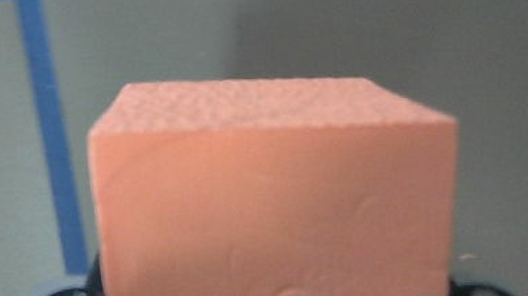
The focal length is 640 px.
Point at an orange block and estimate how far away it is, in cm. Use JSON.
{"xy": [274, 212], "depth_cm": 10.6}
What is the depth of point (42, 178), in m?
0.239
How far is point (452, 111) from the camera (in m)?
0.219
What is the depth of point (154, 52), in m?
0.229
